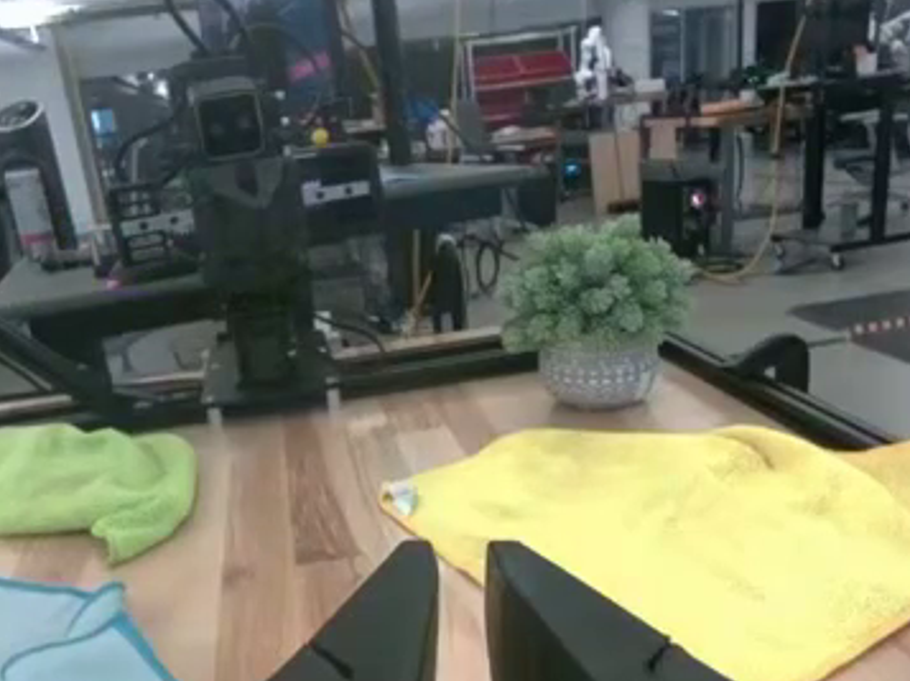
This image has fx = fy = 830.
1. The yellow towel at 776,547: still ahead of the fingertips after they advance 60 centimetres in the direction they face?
nope
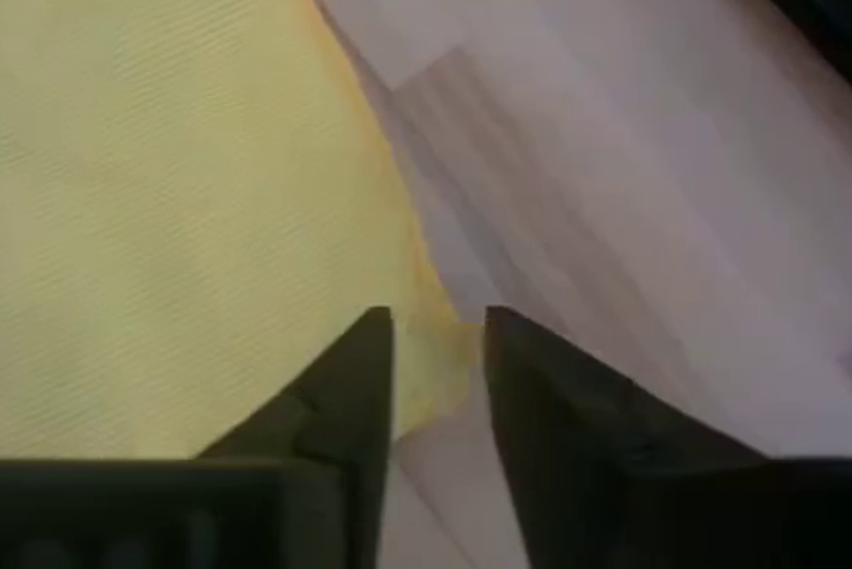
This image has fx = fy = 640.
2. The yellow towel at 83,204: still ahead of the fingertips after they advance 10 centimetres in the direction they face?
nope
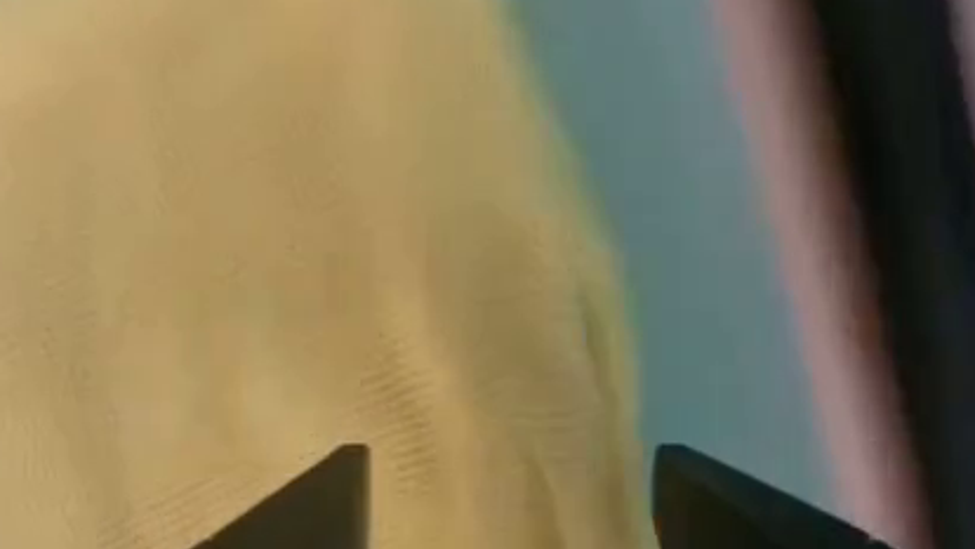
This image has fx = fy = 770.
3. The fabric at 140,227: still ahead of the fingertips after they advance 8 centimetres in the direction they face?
nope
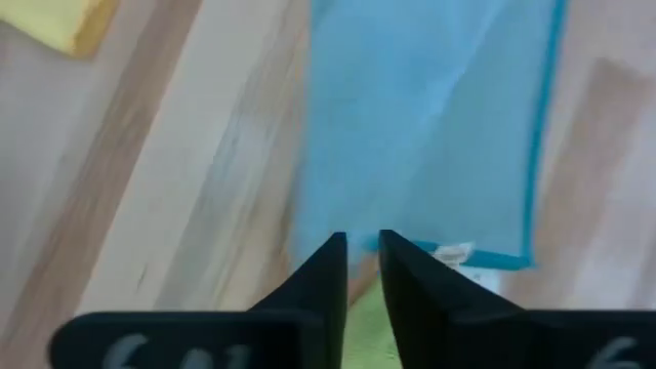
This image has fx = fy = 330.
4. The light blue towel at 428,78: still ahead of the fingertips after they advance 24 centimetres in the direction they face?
nope
